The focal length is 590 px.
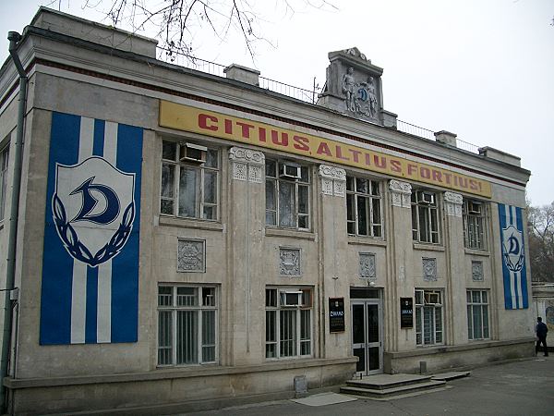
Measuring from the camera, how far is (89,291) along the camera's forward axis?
12.2 meters

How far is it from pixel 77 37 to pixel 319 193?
7704 millimetres

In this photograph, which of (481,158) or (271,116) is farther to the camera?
(481,158)

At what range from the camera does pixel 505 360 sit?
2261 centimetres

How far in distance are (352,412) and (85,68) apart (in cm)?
973

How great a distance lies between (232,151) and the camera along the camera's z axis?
15047mm

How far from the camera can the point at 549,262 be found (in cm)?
6775

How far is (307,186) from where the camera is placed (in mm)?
17016

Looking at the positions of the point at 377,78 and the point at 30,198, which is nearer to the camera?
the point at 30,198

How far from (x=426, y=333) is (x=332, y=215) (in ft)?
19.8

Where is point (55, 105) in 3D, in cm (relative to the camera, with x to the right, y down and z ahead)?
(-463, -214, 1235)

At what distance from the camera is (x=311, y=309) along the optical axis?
645 inches

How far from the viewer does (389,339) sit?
723 inches

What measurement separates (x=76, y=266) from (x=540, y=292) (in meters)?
26.1

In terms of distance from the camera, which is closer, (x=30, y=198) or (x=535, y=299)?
(x=30, y=198)

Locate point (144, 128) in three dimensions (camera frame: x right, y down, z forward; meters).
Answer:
(-3.05, -1.82, 13.59)

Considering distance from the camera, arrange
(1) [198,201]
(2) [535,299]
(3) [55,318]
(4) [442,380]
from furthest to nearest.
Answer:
(2) [535,299] > (4) [442,380] > (1) [198,201] > (3) [55,318]

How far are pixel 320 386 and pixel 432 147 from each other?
9753mm

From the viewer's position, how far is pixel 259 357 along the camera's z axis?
14.7 m

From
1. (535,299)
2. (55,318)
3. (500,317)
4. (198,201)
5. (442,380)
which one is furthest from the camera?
(535,299)

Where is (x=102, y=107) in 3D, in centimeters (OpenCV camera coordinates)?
(-383, -221, 1298)

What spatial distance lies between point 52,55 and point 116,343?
6198 millimetres

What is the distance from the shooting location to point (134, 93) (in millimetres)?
13516
